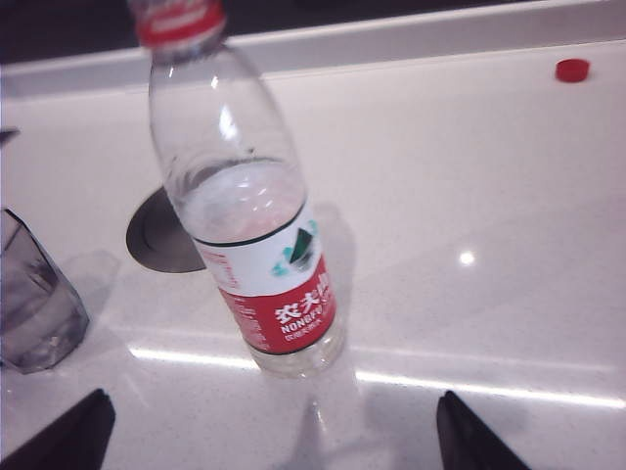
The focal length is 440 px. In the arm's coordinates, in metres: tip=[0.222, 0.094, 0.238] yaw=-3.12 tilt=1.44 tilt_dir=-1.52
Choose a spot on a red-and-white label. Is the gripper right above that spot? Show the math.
Red-and-white label: pixel (280, 292)
Going straight down, the gripper lands: below the picture
Offset right in the picture ≈ -0.028 m
Offset up in the picture ≈ 0.106 m
Picture right, in the arm's axes = (cos(yaw), sin(yaw)) = (cos(-3.12), sin(-3.12)) = (-1.000, -0.022)
Picture up, in the arm's axes = (-sin(yaw), cos(yaw)) = (0.022, -1.000)
Move = offset right × picture right + offset up × picture up = -0.028 × (-1.000, -0.022) + 0.106 × (0.022, -1.000) = (0.030, -0.105) m
Goal = tip + move = (0.222, 0.094) + (0.030, -0.105) = (0.252, -0.011) m
Distance to move = √(0.030² + (-0.105)²) = 0.109 m
Lined up (within 0.02 m)? 0.109 ≥ 0.02, so no
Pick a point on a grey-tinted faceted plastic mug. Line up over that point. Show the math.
Grey-tinted faceted plastic mug: pixel (34, 299)
Going straight down, the gripper lands: below the picture
Offset right in the picture ≈ -0.217 m
Offset up in the picture ≈ 0.158 m
Picture right, in the arm's axes = (cos(yaw), sin(yaw)) = (cos(-3.12), sin(-3.12)) = (-1.000, -0.022)
Picture up, in the arm's axes = (-sin(yaw), cos(yaw)) = (0.022, -1.000)
Move = offset right × picture right + offset up × picture up = -0.217 × (-1.000, -0.022) + 0.158 × (0.022, -1.000) = (0.220, -0.153) m
Goal = tip + move = (0.222, 0.094) + (0.220, -0.153) = (0.442, -0.059) m
Distance to move = √(0.220² + (-0.153)²) = 0.268 m
Lined up before the move (within 0.02 m)? 0.268 ≥ 0.02, so no
